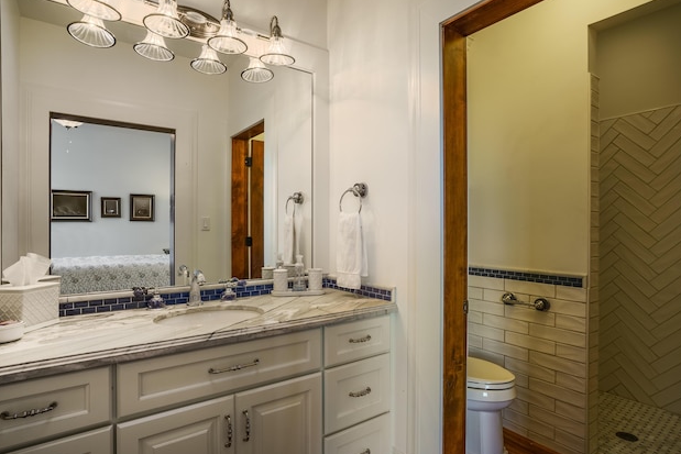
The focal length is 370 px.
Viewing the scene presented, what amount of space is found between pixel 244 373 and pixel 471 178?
6.29 ft

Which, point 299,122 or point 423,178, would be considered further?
point 299,122

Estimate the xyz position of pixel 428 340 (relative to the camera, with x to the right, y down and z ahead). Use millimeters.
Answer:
(378, 486, 1597)

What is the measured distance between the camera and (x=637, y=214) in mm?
2548

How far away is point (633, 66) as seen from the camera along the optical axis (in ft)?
8.39

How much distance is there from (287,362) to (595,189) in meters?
1.84

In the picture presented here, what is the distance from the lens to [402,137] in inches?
67.5

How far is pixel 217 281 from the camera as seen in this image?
6.00 feet

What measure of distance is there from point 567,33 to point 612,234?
4.76ft

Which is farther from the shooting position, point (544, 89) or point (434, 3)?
point (544, 89)

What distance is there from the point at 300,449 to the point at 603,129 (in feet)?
9.45

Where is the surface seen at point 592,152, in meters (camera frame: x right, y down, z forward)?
(1.35, -0.40, 2.00)

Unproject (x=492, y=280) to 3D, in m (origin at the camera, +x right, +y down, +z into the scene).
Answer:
(0.97, 0.34, 2.37)

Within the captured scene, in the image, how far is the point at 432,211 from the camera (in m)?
1.57

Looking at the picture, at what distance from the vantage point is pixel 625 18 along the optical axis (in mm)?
2195

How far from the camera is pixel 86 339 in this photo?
1148 millimetres

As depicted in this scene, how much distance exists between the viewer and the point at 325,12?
7.16ft

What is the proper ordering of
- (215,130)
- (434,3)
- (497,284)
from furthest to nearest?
(497,284) > (215,130) > (434,3)

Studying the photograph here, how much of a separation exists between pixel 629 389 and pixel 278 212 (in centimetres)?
273

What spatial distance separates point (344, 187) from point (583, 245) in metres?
1.31

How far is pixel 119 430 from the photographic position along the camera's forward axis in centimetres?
108

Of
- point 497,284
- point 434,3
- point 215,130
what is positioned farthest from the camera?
point 497,284
